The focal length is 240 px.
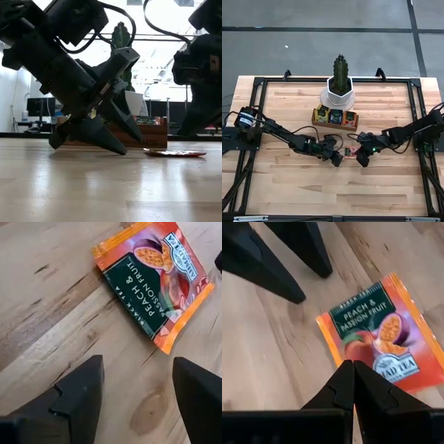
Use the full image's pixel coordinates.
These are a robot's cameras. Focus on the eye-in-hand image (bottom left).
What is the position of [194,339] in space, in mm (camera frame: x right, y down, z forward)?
(54, 4, 154)

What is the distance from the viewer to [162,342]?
0.428ft

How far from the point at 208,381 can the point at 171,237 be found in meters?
0.10

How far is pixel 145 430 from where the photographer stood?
0.12 metres

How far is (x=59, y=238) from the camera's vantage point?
0.11 metres

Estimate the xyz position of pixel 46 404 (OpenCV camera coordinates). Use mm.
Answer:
(-16, 18, 63)

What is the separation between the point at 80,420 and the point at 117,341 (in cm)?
5.8

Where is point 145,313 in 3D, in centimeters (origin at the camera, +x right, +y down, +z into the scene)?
(1.8, -1.0, 12.6)

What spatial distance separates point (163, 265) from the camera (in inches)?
5.45

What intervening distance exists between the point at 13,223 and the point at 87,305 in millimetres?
46

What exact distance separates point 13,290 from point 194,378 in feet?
0.25

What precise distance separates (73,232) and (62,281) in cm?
2.6

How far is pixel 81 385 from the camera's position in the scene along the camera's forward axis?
7.5 cm

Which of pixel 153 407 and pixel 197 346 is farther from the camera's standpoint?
pixel 197 346

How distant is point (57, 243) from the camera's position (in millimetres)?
110

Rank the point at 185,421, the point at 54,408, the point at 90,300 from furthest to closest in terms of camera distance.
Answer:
the point at 90,300, the point at 185,421, the point at 54,408

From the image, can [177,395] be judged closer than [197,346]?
Yes

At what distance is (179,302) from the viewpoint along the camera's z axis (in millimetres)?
143

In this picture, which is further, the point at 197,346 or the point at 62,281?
the point at 197,346

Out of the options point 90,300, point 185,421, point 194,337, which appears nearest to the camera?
point 185,421

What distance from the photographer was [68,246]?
11.3cm

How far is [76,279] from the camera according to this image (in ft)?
0.37

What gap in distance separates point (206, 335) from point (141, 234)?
79 mm
